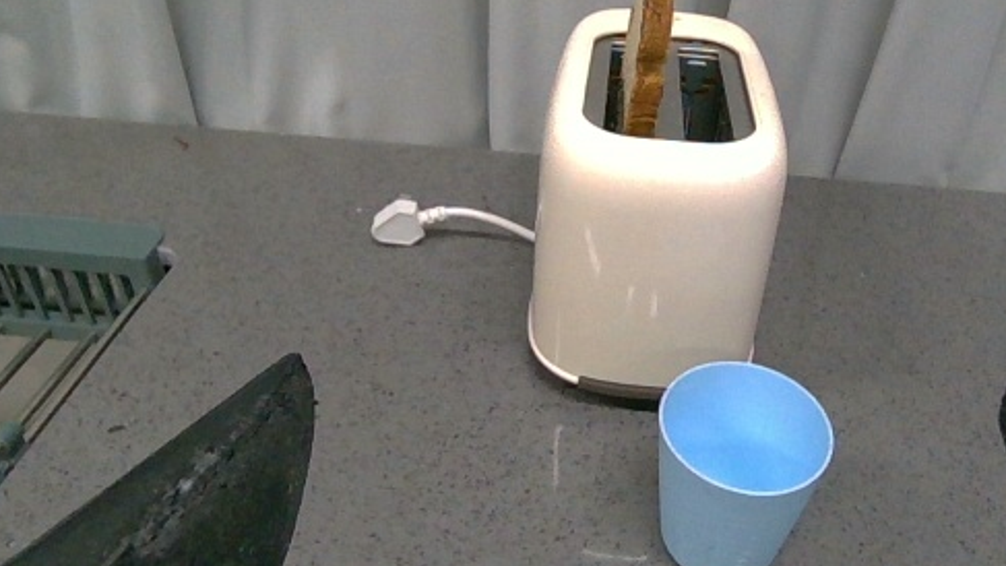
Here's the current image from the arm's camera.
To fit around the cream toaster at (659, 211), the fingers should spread 12.4 centimeters.
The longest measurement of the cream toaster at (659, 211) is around 24.2 centimeters.
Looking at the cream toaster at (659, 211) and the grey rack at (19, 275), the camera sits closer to the cream toaster.
